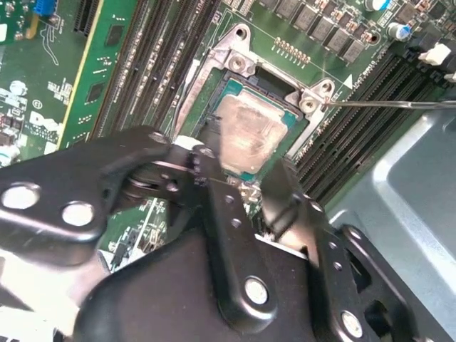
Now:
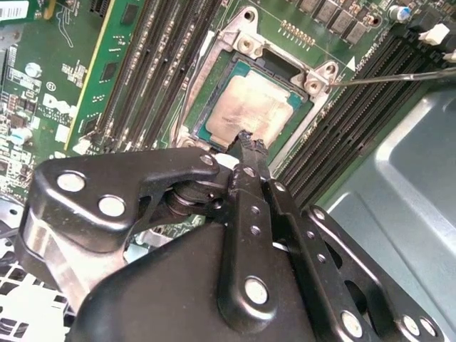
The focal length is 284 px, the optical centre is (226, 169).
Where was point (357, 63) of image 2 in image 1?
[354, 81]
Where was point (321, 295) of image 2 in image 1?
on the gripper
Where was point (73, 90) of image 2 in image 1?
[60, 108]
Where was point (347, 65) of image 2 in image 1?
[344, 83]
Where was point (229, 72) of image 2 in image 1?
[221, 90]
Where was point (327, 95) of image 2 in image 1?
[323, 113]
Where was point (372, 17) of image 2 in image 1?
[371, 34]
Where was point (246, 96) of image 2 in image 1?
[239, 115]
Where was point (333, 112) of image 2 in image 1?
[329, 129]
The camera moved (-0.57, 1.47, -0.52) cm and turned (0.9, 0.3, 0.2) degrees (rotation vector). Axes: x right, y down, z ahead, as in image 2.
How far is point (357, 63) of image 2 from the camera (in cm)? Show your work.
Match in image 1: (354, 81)
Lens distortion: small
Corrected for the turn = (354, 81) rotated by (-0.9, -0.3, -0.2) degrees = (351, 86)
Parallax in y = 86 - 63 = 23 px
Pixels from centre = 86 - 169 = -83 px
Depth = (focal length · move down - pixels from centre · move ahead) / parallax = (284 · 1.47 - (-83) · (-0.52)) / 23 = (417.48 - 43.16) / 23 = 374.32 / 23 = 16.3 cm
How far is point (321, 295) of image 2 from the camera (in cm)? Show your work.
Match in image 1: it moves with the camera, so can't triangulate
Depth by eye ≈ 7.0 cm
